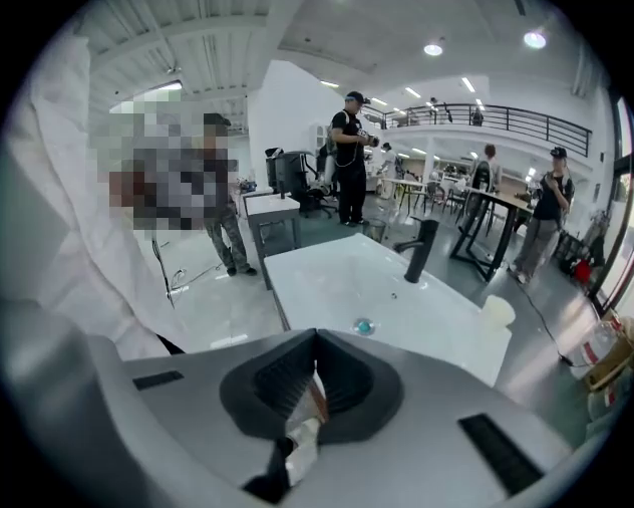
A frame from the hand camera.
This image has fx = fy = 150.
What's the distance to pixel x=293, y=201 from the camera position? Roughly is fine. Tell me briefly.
Close to 4 feet.
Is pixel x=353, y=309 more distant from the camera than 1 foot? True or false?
True.
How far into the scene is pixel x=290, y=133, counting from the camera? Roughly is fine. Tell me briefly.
I'd estimate 10 feet.
